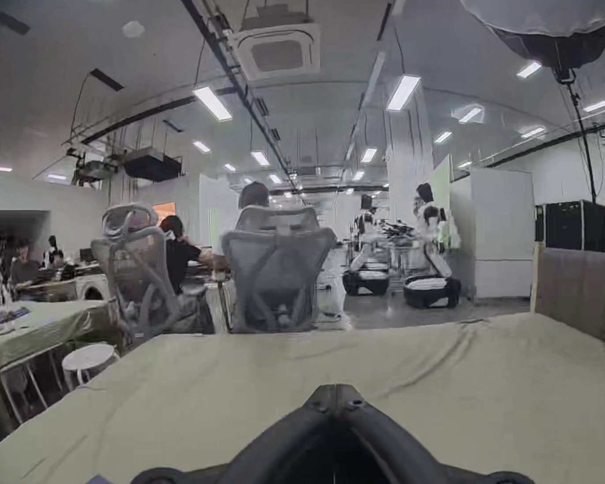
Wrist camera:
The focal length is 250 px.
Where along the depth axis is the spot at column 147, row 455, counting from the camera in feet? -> approximately 1.1 feet
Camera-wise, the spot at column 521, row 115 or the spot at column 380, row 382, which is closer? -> the spot at column 380, row 382
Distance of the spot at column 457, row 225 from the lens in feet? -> approximately 10.5 feet
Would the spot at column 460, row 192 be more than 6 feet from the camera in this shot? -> yes
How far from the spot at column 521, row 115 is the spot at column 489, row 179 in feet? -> approximately 19.5 feet
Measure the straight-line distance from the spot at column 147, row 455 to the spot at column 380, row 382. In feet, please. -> approximately 2.0 feet
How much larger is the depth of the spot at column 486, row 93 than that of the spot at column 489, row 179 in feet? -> approximately 7.7 feet
